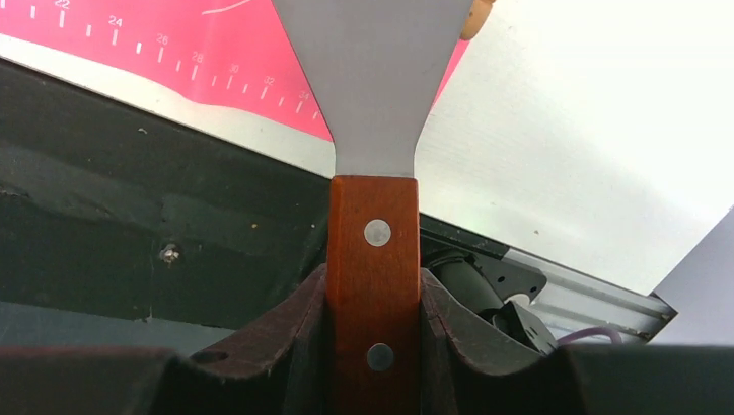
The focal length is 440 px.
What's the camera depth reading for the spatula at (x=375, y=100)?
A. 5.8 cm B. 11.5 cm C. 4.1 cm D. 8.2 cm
B. 11.5 cm
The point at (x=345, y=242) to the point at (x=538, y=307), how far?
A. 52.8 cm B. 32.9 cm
B. 32.9 cm
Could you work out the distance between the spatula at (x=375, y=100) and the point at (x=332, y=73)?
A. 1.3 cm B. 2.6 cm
A. 1.3 cm
